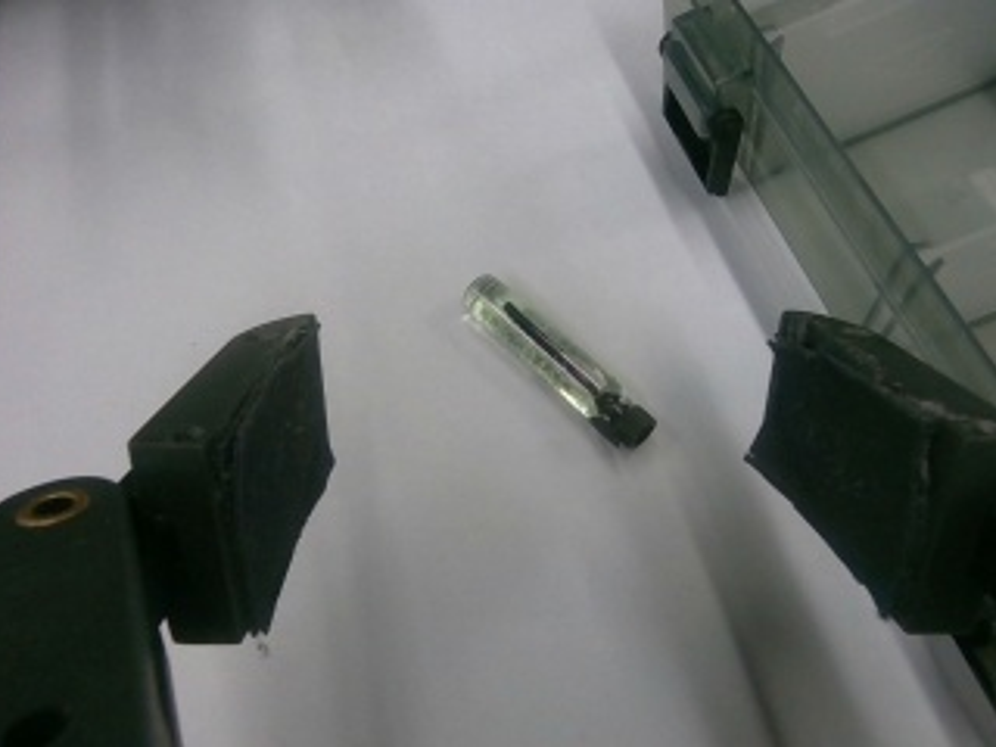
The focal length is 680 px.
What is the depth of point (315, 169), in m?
0.19
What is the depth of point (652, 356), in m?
0.14
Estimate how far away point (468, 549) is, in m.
0.14
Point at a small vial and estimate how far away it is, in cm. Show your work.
Position in the image: (499, 312)
Opposite edges: (470, 286), (643, 437)
Span in the image = √((643 − 470)² + (437 − 286)²) = 230 px
Real span ≈ 5.0 cm
Depth = focal length × real span / span in the image = 680 × 5.0 / 230 = 14.8 cm
